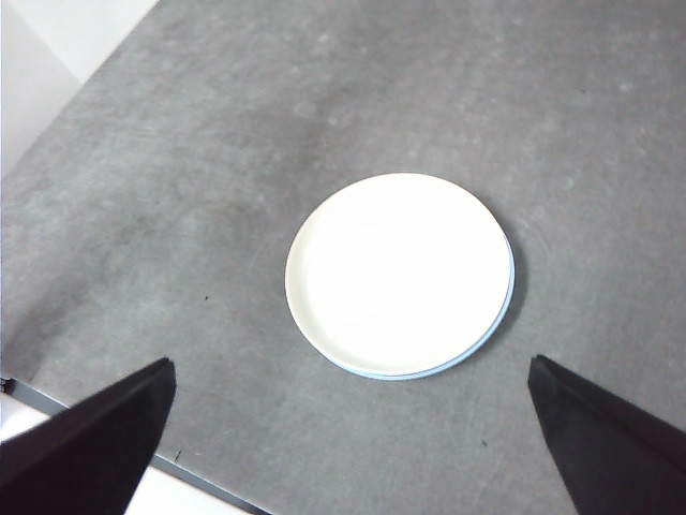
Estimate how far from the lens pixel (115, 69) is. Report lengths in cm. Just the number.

83.1

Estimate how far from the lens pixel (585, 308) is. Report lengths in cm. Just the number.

40.2

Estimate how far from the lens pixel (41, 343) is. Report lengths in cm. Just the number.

55.1

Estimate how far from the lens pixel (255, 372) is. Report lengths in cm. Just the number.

45.7

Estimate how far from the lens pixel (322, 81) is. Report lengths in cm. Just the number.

65.5

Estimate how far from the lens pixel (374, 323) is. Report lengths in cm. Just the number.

44.2

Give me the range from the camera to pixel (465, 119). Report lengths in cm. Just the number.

54.7

